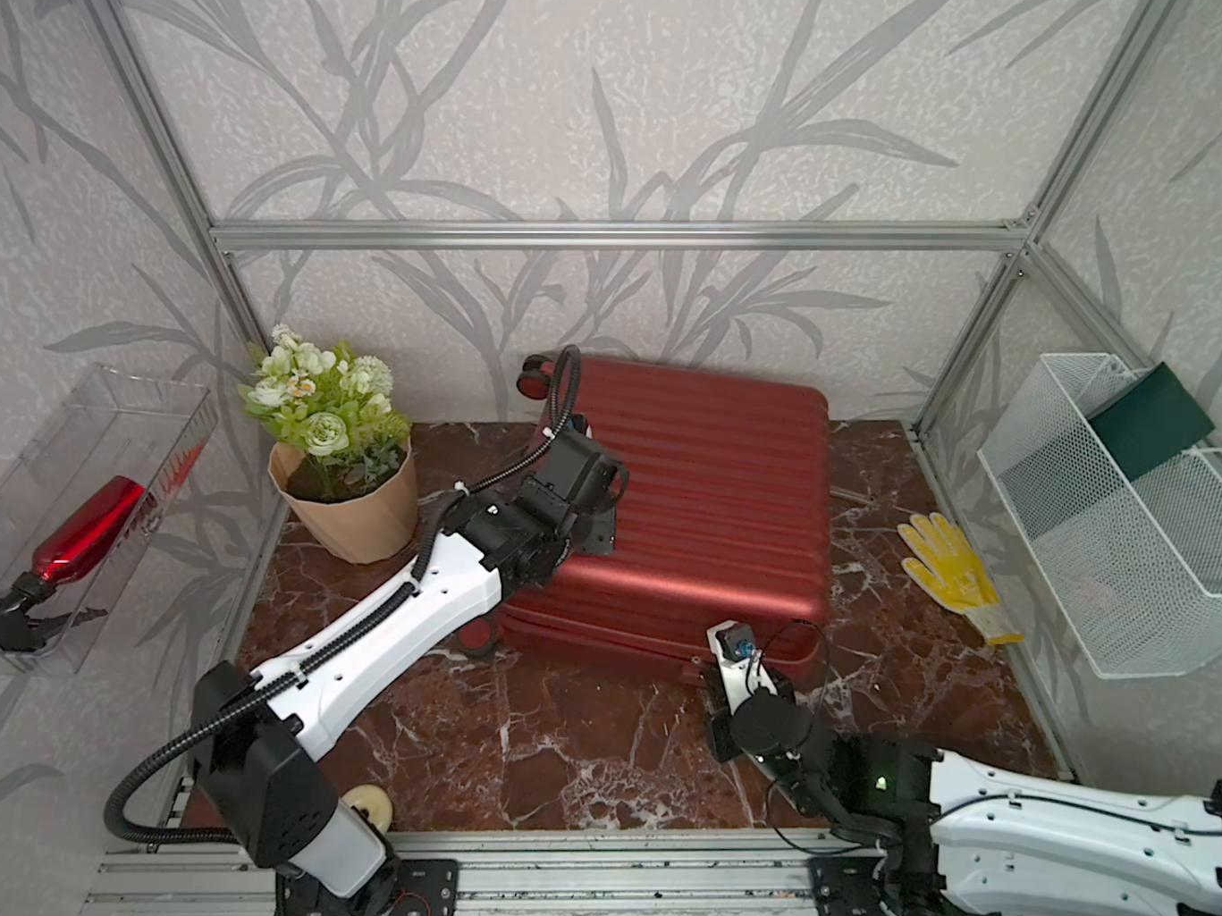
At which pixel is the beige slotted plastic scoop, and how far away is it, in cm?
(846, 466), 117.8 cm
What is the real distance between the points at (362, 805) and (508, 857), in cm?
18.5
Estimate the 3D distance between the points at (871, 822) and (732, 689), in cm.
16.8
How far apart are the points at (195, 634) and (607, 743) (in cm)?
62.0
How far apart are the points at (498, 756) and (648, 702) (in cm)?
21.2
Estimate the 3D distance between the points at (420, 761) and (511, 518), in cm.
47.6
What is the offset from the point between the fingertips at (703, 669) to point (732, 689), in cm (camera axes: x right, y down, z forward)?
1.1, -1.0, -10.6
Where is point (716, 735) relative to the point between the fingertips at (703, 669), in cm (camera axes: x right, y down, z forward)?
-0.5, 3.9, -10.2
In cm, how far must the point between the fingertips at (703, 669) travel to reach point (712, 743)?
11.1
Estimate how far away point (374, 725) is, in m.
0.880
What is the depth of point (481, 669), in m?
0.931
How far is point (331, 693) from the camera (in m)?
0.438
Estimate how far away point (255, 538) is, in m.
1.130
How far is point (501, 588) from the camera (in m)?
0.528
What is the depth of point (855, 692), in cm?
90.9
